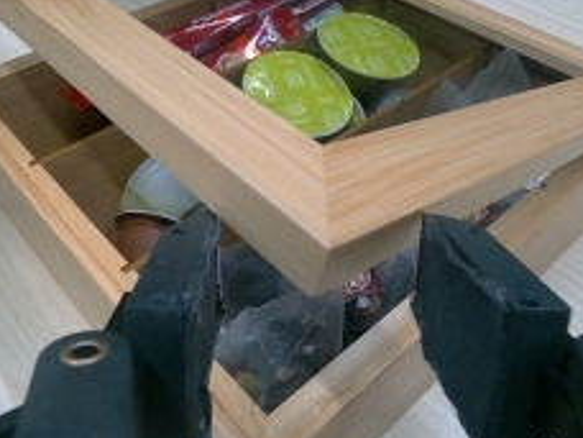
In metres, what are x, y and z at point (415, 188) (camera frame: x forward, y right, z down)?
(0.116, 0.026, -0.006)

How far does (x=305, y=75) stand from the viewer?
265 mm

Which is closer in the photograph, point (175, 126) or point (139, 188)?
point (175, 126)

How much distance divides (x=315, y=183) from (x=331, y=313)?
3.45 inches

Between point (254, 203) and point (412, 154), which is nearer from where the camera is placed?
point (254, 203)

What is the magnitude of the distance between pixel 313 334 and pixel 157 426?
0.107 meters

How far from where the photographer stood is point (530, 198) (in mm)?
207

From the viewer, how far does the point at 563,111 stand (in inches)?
7.82

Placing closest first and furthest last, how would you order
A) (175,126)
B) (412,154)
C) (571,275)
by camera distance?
(175,126) → (412,154) → (571,275)

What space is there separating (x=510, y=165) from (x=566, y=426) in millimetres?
94

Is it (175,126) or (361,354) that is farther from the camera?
(361,354)

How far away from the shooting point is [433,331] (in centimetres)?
9.3

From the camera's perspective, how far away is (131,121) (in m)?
0.134

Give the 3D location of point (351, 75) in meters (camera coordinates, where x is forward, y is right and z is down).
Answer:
(0.268, 0.029, -0.069)

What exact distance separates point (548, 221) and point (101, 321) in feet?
0.569

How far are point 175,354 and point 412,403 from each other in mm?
178

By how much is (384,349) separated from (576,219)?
139 mm

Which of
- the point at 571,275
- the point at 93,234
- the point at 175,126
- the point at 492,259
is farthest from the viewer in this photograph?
the point at 571,275

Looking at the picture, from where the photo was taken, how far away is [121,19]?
170 millimetres

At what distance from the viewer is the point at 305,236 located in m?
0.090

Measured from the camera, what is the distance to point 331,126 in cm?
25.3

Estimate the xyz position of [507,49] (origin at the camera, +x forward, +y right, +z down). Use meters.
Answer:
(0.259, 0.099, -0.078)

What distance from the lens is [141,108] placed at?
0.125m
